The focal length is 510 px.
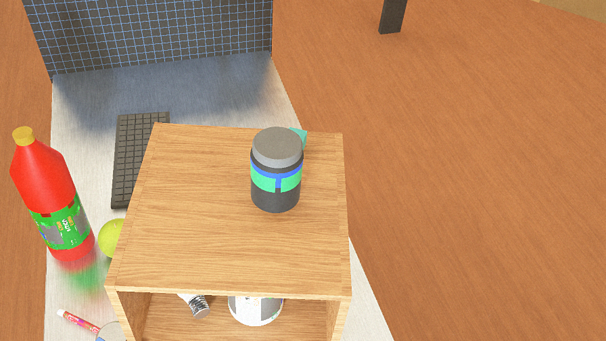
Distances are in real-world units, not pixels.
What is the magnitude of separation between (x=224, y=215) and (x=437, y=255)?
139.6 cm

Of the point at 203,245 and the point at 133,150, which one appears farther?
the point at 133,150

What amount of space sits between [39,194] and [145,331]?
321 mm

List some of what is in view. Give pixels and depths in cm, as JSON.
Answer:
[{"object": "bottle", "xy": [51, 197], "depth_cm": 89.1}, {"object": "jar", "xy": [276, 169], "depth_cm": 62.2}, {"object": "marker", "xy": [78, 321], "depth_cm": 93.2}]

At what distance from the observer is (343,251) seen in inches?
25.66

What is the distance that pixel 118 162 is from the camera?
1.194 m

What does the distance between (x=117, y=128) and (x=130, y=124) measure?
0.111 ft

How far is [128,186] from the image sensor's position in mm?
1147

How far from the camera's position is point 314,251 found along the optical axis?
0.649 meters

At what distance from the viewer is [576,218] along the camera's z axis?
2.077 meters

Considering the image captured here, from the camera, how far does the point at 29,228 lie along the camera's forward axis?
73.60 inches

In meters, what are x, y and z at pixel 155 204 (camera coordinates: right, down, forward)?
(-0.196, 0.045, 0.683)

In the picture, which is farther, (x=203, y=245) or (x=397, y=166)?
(x=397, y=166)

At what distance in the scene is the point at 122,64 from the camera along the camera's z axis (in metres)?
1.460

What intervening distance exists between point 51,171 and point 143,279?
37.4cm

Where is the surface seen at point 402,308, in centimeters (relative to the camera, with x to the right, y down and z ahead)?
(33.8, 47.0, 175.2)

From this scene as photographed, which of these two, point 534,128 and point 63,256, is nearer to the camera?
point 63,256

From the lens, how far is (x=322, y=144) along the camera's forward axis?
78.2cm
